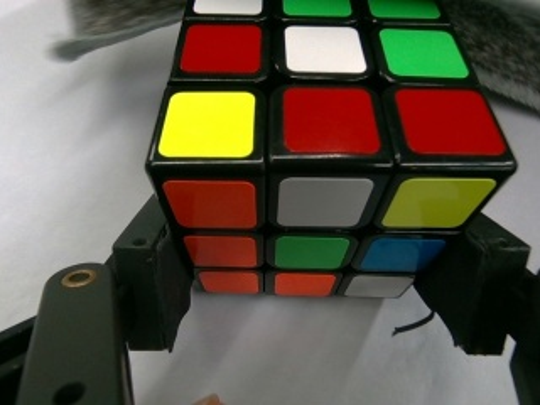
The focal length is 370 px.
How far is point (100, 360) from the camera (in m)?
0.05
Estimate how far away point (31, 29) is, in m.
0.16
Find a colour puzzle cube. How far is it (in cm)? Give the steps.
Position in the image: (329, 161)
Edge pixels: (151, 148), (508, 148)
Apparent span = 508 - 151 = 357 px
Physical span ~ 5.5 cm
Distance from the camera = focal length * physical span / apparent span = 370 * 5.5 / 357 = 5.7 cm
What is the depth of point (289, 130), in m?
0.06
